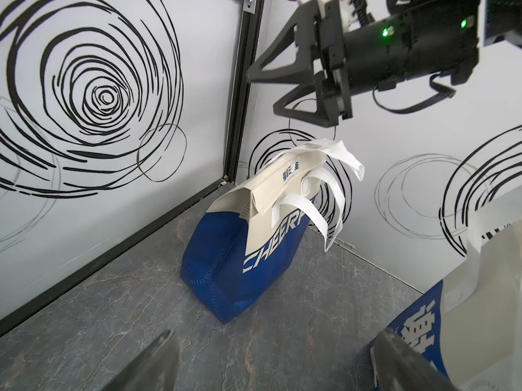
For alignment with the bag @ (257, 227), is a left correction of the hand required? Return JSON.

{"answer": true}

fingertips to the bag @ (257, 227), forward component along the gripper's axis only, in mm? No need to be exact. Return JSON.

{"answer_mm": 153}

